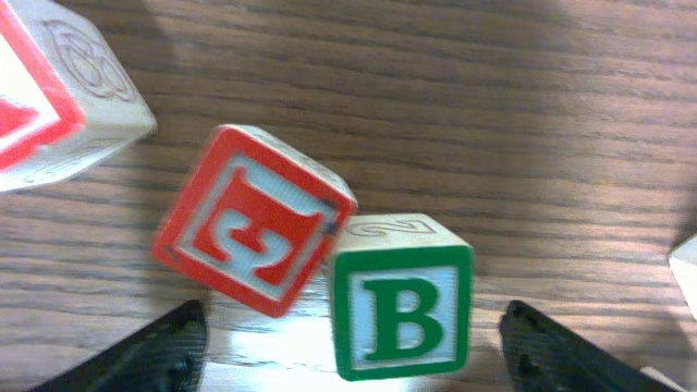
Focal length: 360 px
Q1. The cube @ (76, 113) won't move. To reach it, does the block @ (265, 206) go up or down in the image?
A1. up

Q2. Does the cube @ (76, 113) have to shift right or left so it's in the horizontal middle of the photo?
A2. right

Q3. Quick one: left or right to back the gripper off from the block @ (265, 206)?
A3. right

